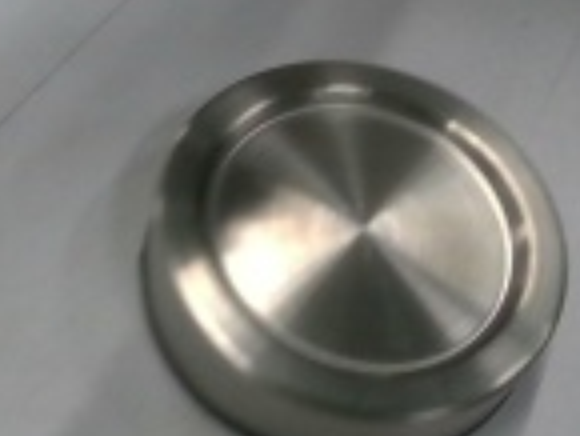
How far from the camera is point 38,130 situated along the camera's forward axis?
0.17 m

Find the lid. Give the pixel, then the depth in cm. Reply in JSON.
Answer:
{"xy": [354, 258], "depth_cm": 14.5}

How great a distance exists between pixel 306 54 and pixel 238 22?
0.67 inches

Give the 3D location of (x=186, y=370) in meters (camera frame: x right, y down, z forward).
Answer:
(-0.017, 0.025, 0.144)

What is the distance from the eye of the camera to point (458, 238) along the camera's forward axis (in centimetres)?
15.1

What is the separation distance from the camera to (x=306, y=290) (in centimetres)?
14.1

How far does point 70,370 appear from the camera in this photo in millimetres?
144

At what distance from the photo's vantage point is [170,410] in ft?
0.47

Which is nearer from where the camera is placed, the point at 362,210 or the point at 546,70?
the point at 362,210

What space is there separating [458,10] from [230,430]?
120 mm

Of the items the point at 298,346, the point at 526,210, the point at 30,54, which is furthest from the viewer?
the point at 30,54

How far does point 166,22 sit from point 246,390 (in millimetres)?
92

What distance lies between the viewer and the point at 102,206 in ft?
0.54

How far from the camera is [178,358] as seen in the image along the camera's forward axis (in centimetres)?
14.4

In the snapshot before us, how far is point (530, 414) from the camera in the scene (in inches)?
6.07

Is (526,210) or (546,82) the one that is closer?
(526,210)

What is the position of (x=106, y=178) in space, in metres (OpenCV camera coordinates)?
(-0.035, -0.008, 0.167)

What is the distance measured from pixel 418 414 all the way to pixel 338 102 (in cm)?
6.0
